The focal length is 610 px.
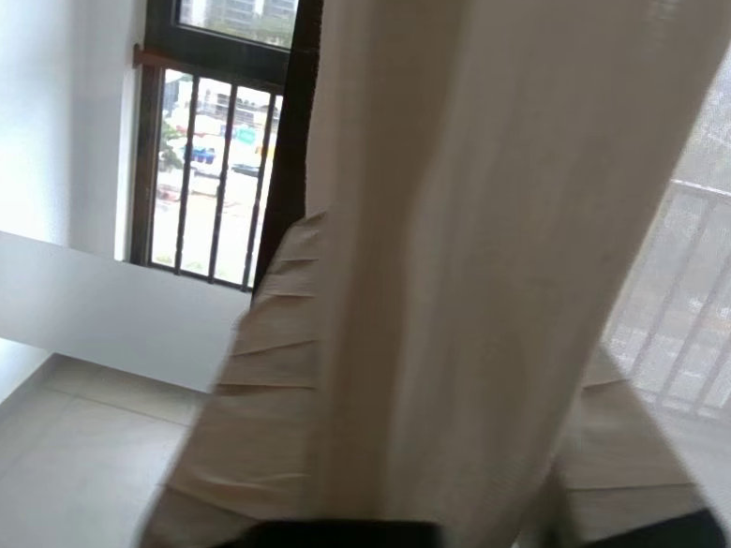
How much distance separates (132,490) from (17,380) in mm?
520

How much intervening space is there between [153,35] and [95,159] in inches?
16.56

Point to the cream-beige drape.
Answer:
(497,196)

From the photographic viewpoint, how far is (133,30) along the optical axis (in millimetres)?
1772

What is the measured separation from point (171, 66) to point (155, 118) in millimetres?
180

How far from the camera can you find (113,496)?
1649 millimetres

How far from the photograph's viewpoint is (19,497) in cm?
159.3

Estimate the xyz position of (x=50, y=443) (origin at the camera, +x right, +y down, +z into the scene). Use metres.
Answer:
(-0.910, 0.492, 1.756)

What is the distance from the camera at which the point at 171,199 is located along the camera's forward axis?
2.045 metres

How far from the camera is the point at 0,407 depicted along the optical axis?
176.9 centimetres

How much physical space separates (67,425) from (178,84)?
1100mm

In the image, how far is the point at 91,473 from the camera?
66.86 inches

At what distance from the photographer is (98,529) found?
5.120 ft

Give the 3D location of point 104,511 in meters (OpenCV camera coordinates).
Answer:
(-0.686, 0.628, 1.605)

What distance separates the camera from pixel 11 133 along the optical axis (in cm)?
151.7
